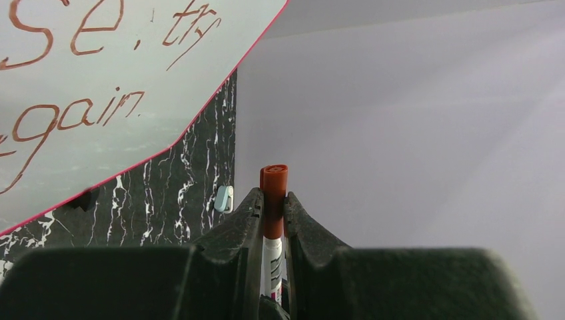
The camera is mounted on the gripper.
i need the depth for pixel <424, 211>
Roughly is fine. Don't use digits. Sixty-eight centimetres
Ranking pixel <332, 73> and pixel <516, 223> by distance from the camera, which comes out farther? Pixel <332, 73>
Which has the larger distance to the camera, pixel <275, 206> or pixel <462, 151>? Pixel <462, 151>
